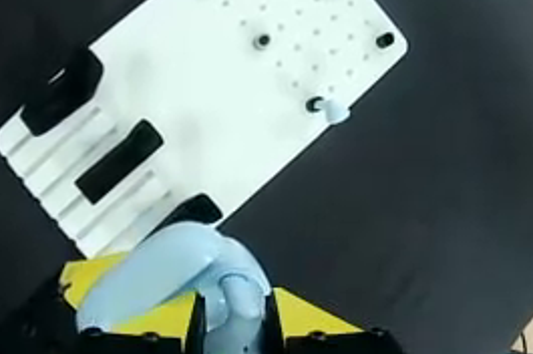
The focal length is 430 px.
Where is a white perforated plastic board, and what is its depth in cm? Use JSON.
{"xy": [190, 69], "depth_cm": 29.9}
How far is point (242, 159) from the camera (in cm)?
30.5
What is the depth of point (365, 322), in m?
0.33
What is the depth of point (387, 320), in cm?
33.0
